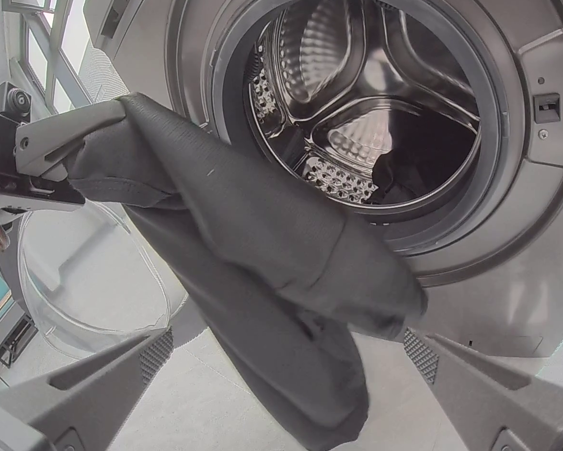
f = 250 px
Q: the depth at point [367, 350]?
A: Roughly 51.3 cm
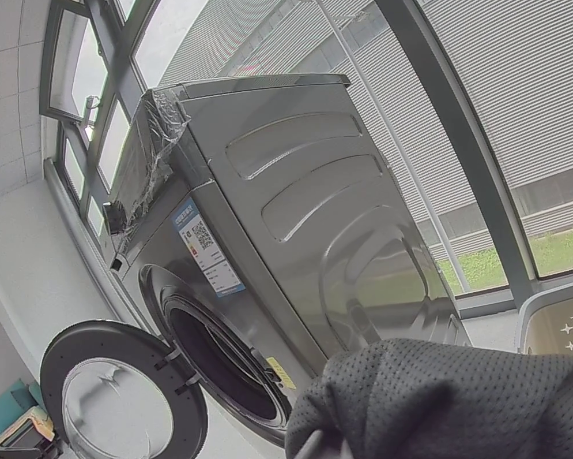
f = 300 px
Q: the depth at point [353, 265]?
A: Roughly 40.8 cm
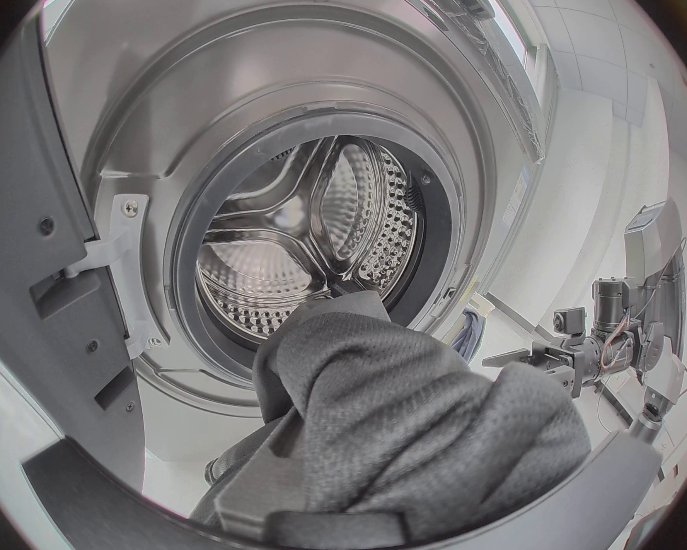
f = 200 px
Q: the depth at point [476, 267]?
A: Roughly 29.9 cm
